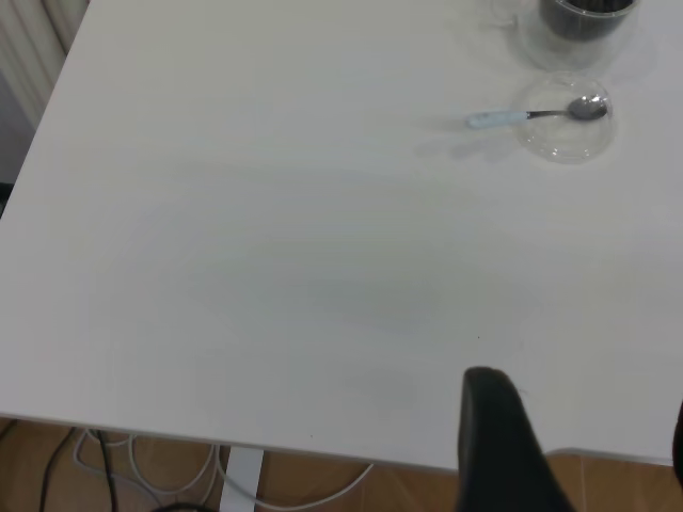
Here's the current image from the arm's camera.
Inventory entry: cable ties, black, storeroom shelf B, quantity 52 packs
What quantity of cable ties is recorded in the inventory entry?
The recorded quantity of cable ties is 52 packs.

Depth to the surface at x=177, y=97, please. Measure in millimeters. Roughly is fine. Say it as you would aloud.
Five hundred seventy-eight millimetres.

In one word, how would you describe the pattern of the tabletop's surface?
Plain

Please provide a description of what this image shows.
The image shows a mostly empty white table with a clear glass cup of dark liquid and a spoon on a small transparent dish near the upper right, while cables lie on the brown floor below and dark gripper fingers appear at the lower right.

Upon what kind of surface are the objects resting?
The objects are resting on a plain white tabletop.

